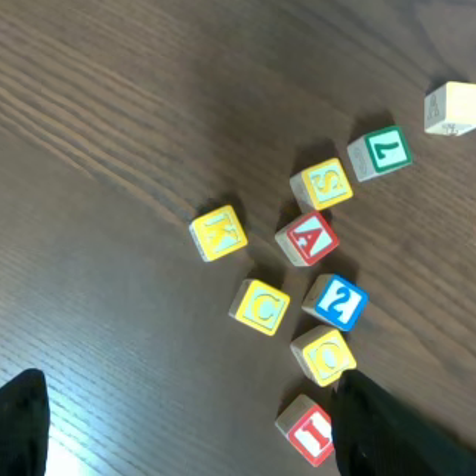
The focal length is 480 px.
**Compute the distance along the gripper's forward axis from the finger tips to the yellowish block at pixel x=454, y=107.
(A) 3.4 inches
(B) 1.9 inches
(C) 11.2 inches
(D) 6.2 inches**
C

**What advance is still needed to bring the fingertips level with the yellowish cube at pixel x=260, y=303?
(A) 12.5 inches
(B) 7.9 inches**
B

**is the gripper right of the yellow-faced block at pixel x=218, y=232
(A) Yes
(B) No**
B

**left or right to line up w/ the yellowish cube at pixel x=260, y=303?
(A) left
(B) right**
B

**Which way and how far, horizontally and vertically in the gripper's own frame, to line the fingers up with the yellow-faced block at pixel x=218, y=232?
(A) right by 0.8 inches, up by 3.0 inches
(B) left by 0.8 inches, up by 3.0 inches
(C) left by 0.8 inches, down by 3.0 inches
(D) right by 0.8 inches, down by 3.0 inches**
D

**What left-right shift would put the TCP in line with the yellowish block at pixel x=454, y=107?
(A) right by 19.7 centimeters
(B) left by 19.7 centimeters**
A

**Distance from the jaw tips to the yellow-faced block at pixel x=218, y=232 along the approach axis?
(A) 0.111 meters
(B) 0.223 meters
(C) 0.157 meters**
B

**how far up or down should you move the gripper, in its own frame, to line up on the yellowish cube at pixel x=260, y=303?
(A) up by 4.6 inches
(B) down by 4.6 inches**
B

